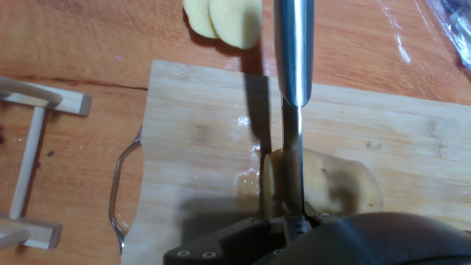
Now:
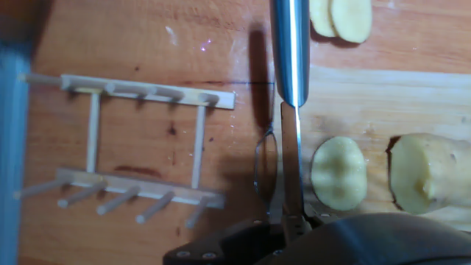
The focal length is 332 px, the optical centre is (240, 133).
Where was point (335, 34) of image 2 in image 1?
[215, 35]
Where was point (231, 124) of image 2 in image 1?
[81, 136]
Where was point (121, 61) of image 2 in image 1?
out of view
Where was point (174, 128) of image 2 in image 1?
[3, 135]
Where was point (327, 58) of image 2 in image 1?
[210, 65]
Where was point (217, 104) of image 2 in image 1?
[59, 107]
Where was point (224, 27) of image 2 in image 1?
[86, 15]
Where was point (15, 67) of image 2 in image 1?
out of view
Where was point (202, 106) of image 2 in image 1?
[39, 107]
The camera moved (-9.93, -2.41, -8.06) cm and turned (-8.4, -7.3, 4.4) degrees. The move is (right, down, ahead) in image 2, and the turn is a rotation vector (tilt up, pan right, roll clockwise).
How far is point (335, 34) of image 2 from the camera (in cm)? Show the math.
In image 1: (215, 35)
Lens distortion: small
Without the rotation = (215, 35) rotated by (8.4, 7.3, -4.4) degrees = (247, -20)
Parallax in x = 247 - 335 = -88 px
Pixels from centre = 247 - 240 = 7 px
Depth = (focal length * move right - pixels from centre * move ahead) / parallax = (332 * (-9.93) - 7 * (-8.06)) / (-88) = (-3296.76 - (-56.42)) / (-88) = -3240.34 / (-88) = 36.8 cm
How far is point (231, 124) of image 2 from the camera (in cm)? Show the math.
In image 1: (81, 136)
Lens distortion: small
Without the rotation = (81, 136) rotated by (8.4, 7.3, -4.4) degrees = (128, 98)
Parallax in x = 128 - 231 = -103 px
Pixels from centre = 128 - 240 = -112 px
Depth = (focal length * move right - pixels from centre * move ahead) / parallax = (332 * (-9.93) - (-112) * (-8.06)) / (-103) = (-3296.76 - 902.72) / (-103) = -4199.48 / (-103) = 40.8 cm
